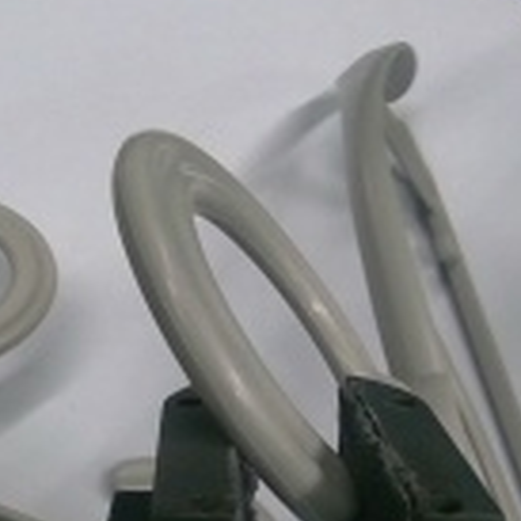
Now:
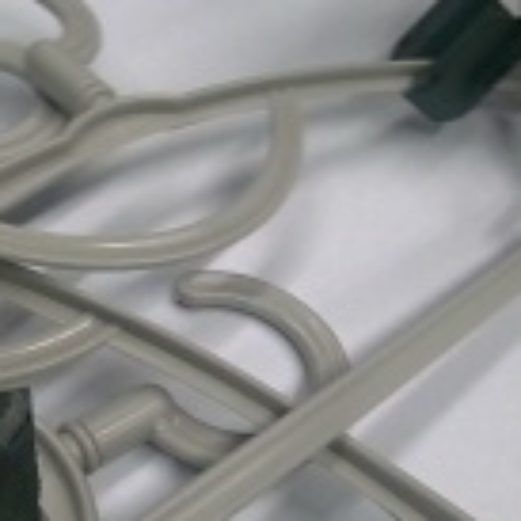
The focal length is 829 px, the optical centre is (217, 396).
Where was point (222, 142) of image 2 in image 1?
hidden
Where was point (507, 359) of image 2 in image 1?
out of view
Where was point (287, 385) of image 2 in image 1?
out of view
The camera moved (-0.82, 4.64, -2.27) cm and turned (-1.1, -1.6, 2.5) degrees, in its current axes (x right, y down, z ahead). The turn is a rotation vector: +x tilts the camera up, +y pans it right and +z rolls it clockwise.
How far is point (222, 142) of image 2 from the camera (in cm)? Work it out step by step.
In image 1: hidden, so can't triangulate
Depth ≈ 27.7 cm
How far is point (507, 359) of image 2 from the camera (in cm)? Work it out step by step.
In image 1: out of view, so can't triangulate
Depth ≈ 24.9 cm
